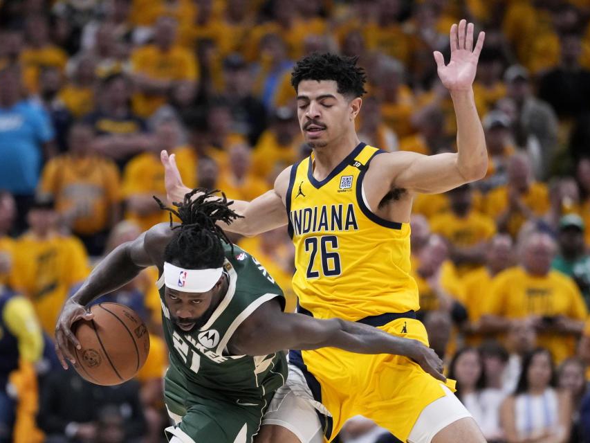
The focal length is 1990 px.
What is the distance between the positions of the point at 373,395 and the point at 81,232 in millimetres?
10214

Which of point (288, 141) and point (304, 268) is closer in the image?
point (304, 268)

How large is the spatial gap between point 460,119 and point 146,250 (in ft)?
5.96

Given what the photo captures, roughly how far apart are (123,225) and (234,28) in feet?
20.6

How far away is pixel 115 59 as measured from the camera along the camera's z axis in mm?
22253

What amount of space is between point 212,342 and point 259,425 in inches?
38.1

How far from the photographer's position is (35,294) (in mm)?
18376

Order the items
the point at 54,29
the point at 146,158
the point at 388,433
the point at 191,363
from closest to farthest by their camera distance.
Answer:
the point at 191,363 < the point at 388,433 < the point at 146,158 < the point at 54,29

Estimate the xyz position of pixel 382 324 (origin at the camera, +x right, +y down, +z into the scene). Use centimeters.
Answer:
(43, 51, 989)

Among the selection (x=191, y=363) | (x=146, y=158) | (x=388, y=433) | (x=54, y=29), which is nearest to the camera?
(x=191, y=363)

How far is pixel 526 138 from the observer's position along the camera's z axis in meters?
22.3

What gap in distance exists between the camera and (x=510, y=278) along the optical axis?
1776cm

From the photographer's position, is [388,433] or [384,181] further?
[388,433]

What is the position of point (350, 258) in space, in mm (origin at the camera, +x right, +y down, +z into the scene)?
(275, 184, 9877)

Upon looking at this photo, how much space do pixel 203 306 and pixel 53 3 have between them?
1661 centimetres

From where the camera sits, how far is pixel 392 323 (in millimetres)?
9910

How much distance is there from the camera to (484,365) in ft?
52.5

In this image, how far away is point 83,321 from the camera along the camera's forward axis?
9.78 meters

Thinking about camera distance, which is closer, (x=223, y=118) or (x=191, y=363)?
(x=191, y=363)

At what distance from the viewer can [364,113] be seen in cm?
2052

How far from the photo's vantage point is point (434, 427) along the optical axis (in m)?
9.49

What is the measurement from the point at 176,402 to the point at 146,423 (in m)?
6.27

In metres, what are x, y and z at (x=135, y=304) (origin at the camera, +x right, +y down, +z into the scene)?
(-1.39, 0.72, 17.26)
